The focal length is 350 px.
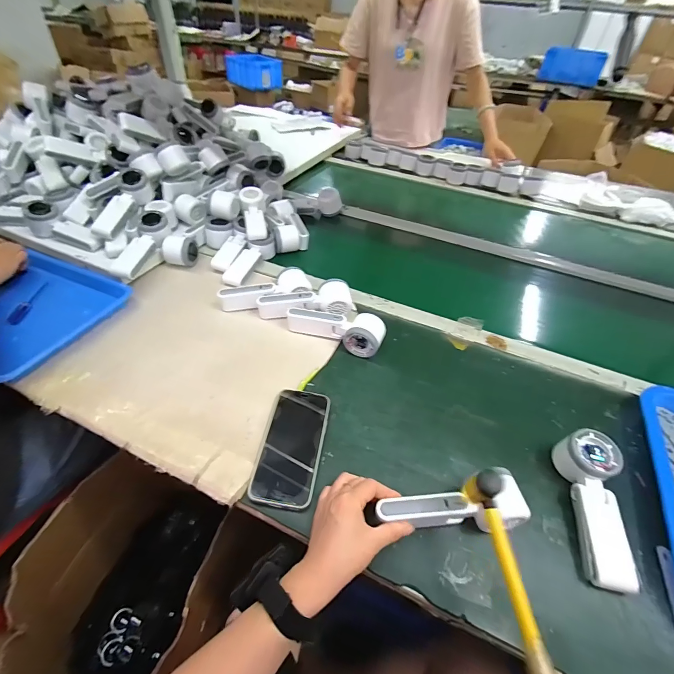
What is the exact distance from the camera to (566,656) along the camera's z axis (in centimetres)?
33.6

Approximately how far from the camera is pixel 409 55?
131.6 centimetres

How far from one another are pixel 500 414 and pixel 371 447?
0.211 meters

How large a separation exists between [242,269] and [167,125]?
0.578 meters

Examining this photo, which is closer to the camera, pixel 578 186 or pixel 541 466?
pixel 541 466

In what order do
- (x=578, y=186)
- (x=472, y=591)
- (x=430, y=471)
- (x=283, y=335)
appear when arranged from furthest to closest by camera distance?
(x=578, y=186) → (x=283, y=335) → (x=430, y=471) → (x=472, y=591)

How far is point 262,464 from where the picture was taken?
44.2cm

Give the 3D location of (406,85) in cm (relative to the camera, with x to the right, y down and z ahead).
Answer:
(27.5, -98.8, 137.8)

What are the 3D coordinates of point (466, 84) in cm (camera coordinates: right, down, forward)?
(50.6, -98.2, 136.6)

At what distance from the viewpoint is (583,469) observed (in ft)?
1.397

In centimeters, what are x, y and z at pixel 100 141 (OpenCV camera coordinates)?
(-59.7, -49.4, 88.7)

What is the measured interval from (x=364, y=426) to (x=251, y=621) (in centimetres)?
25.0

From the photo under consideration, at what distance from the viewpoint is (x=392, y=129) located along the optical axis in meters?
1.478

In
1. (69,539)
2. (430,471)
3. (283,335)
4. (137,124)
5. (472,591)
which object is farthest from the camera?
(137,124)

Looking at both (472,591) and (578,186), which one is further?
(578,186)

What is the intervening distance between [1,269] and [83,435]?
1.117 ft

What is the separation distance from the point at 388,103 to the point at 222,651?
174.5cm

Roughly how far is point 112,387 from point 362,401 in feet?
1.222

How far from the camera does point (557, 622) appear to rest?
1.164 ft

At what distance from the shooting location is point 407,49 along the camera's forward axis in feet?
4.274

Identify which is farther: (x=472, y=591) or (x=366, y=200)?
(x=366, y=200)

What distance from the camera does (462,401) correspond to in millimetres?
545

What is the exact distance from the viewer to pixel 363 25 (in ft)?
4.485
